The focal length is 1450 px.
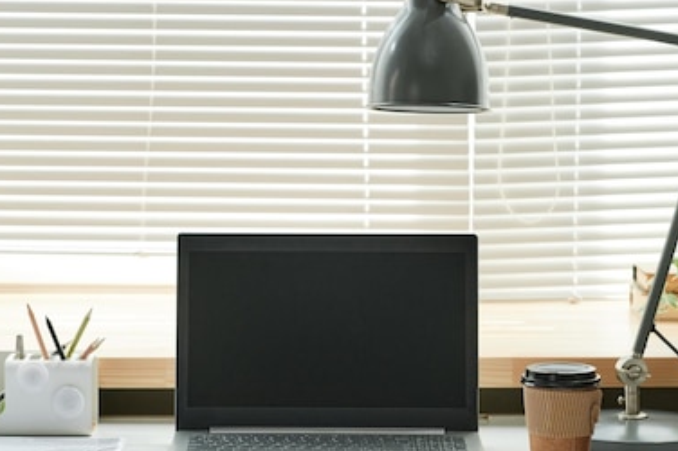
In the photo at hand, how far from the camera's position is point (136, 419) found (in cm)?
220

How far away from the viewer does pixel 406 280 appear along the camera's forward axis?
204 centimetres

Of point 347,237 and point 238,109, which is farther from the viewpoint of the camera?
point 238,109

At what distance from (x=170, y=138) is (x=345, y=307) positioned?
2.20ft

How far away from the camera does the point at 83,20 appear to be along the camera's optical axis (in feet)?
8.42

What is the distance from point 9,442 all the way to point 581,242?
3.59 feet

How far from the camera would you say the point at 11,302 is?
2649mm

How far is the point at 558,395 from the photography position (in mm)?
1788

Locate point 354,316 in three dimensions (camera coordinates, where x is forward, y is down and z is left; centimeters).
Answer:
(204, 13, -2)

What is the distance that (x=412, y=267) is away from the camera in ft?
6.71

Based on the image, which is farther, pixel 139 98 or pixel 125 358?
pixel 139 98

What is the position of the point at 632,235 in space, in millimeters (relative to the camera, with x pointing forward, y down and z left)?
(2579, 18, -520)

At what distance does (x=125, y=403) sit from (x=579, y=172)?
916mm

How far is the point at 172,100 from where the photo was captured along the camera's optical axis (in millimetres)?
2569

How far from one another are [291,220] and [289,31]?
1.10 ft

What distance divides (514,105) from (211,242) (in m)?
0.77

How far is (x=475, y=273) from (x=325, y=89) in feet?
2.14

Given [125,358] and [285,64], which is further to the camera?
[285,64]

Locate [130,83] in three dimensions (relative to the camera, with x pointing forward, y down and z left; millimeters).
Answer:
(2568, -252, 371)

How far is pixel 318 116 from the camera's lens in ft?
8.44

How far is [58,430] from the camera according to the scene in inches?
81.1
